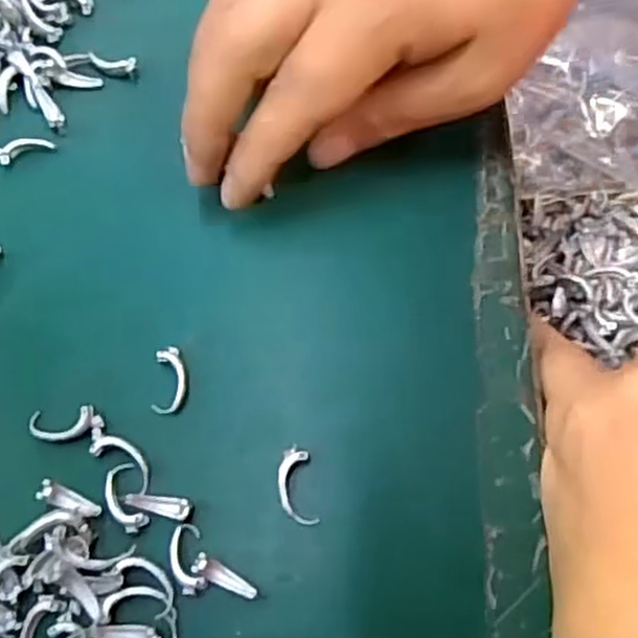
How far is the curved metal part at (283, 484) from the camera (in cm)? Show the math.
Opposite edges: (291, 447), (303, 526)
True span ≈ 2.4 cm
Span in pixels = √((303 - 291)² + (526 - 447)²) = 80 px
Focal length ≈ 770 px
Distance from the camera = focal length × true span / span in pixels = 770 × 2.4 / 80 = 23.1 cm
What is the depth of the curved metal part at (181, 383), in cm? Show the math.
Opposite edges: (172, 346), (167, 415)
True span ≈ 2.2 cm
Span in pixels = √((172 - 167)² + (415 - 346)²) = 69 px
Distance from the camera = focal length × true span / span in pixels = 770 × 2.2 / 69 = 24.6 cm
